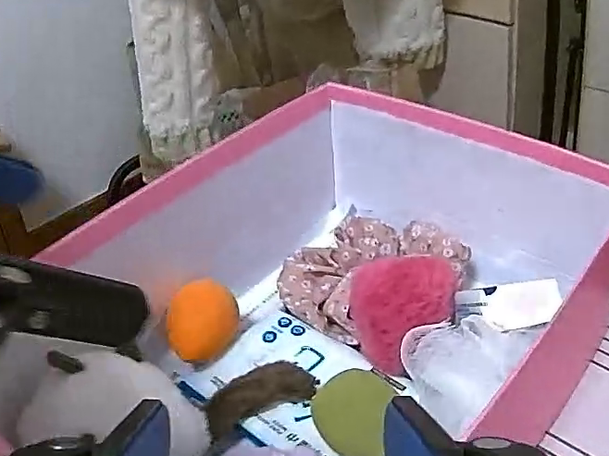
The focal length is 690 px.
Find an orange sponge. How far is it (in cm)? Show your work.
Location: (204, 310)
Edge pixels: (172, 348), (229, 291)
Apparent span = sqrt((229 - 172)^2 + (348 - 291)^2) = 81 px
True span ≈ 4.2 cm
Distance = focal length * true span / apparent span = 690 * 4.2 / 81 = 35.8 cm
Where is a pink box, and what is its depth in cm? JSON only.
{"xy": [539, 209], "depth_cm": 34.3}
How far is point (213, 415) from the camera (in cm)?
32.5
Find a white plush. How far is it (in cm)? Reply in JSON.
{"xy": [86, 401], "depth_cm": 27.9}
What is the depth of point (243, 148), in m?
0.37
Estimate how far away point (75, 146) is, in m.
1.50
